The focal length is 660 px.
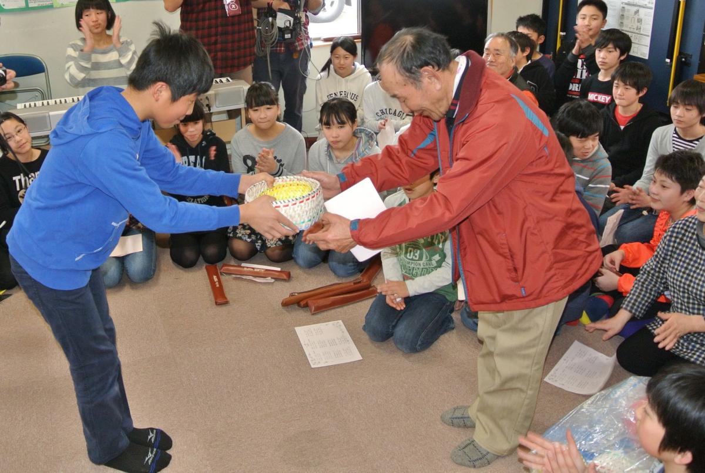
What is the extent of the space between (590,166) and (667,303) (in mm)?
874

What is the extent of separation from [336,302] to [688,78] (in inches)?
130

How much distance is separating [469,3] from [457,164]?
13.0 feet

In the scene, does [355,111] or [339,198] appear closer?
[339,198]

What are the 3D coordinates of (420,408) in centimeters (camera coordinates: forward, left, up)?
(252, -26, -66)

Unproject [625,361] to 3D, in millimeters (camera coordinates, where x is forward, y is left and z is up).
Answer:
(2680, -1105, -505)

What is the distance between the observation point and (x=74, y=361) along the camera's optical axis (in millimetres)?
1966

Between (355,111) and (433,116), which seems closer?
(433,116)

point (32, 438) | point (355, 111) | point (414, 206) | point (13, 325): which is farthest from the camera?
point (355, 111)

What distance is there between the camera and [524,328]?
2004 mm

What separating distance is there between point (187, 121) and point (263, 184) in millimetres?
1487

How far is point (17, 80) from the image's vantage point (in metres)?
4.72

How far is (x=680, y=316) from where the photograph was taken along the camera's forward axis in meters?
2.45

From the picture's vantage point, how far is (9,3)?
4.76 meters

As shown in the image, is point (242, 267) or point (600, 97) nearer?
point (242, 267)

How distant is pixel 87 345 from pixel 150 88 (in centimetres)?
78

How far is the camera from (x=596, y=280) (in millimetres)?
3117

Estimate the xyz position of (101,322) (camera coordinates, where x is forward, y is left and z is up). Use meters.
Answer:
(2.04, 0.77, -0.26)

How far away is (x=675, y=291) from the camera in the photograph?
254 cm

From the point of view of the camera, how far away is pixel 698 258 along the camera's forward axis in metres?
2.46

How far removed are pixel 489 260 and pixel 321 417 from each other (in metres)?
0.98

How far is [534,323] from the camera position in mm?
1980

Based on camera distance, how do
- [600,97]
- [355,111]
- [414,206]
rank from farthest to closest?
1. [600,97]
2. [355,111]
3. [414,206]
